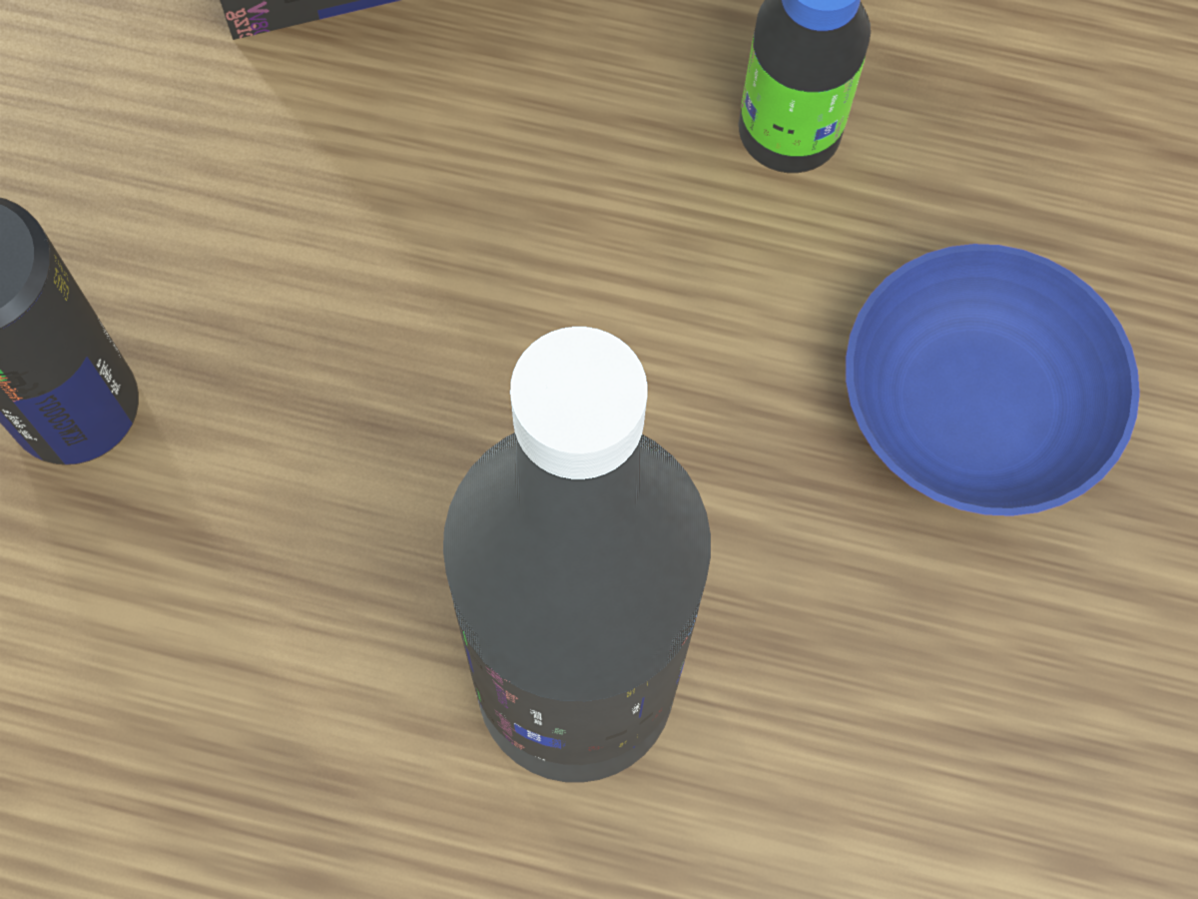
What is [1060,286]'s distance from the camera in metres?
0.693

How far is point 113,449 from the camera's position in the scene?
27.09 inches

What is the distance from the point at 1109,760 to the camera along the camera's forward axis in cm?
65.1

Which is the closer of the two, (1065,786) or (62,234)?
(1065,786)

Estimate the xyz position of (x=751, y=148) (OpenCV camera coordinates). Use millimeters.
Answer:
(65, -129, 734)

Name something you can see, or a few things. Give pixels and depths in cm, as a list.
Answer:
- bowl (992, 380): 70.0 cm

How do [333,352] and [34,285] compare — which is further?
[333,352]

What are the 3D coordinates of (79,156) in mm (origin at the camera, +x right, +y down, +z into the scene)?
(-223, -126, 734)

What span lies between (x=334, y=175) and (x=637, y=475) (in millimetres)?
362

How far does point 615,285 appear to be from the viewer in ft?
2.351

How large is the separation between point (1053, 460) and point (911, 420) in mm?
58

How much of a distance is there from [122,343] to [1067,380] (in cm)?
38.8

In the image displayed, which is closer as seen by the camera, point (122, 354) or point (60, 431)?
point (60, 431)

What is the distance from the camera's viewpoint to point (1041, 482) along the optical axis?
0.676 m

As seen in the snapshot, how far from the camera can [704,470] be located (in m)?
0.689

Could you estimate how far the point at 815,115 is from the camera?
69.2 centimetres

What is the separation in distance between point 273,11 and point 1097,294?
37.0cm

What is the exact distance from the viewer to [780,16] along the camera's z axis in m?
0.657
